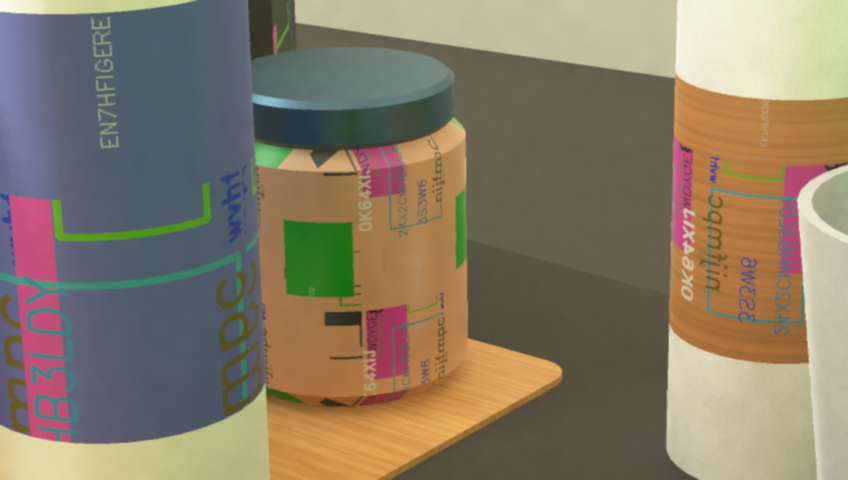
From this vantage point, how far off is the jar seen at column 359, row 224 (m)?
0.59
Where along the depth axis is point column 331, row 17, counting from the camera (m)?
4.20
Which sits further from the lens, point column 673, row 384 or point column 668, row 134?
point column 668, row 134
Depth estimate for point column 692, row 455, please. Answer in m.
0.56
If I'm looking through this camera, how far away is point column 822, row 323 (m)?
0.43
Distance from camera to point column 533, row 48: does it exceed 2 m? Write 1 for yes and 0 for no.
1
